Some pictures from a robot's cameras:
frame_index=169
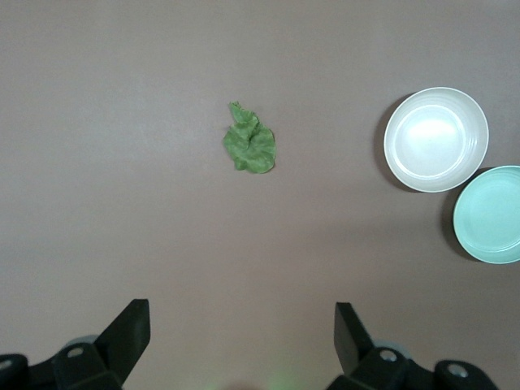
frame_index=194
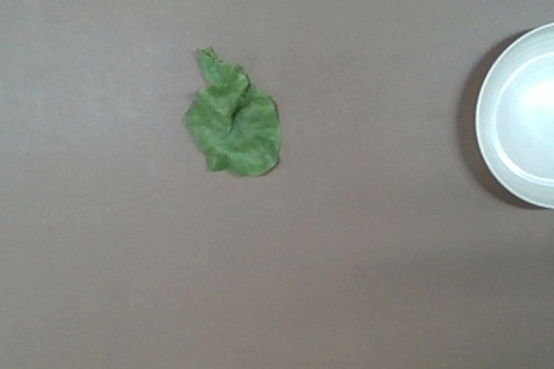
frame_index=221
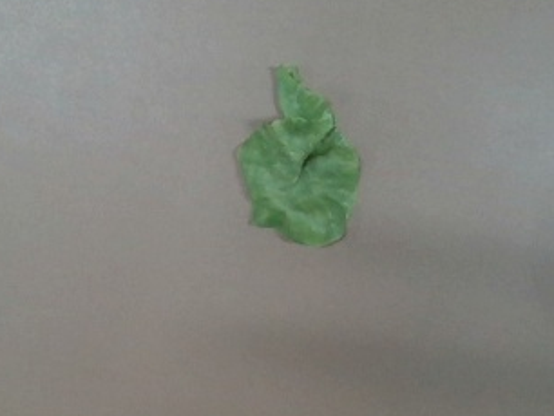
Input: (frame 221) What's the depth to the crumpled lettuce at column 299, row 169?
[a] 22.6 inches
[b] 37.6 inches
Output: a
